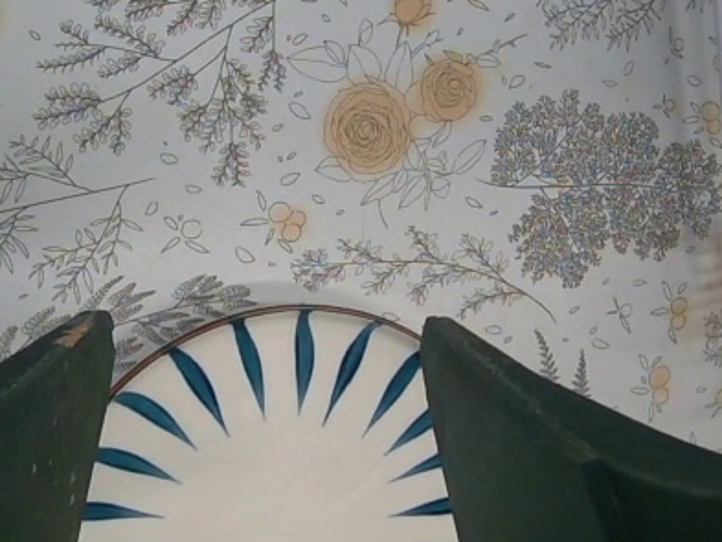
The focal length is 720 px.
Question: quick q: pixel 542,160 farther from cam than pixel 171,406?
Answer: yes

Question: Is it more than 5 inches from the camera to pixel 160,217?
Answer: yes

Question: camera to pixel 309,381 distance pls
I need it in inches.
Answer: 11.8 inches

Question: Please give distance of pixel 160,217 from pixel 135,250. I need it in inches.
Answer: 0.6 inches

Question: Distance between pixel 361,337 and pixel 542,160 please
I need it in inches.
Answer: 4.6 inches

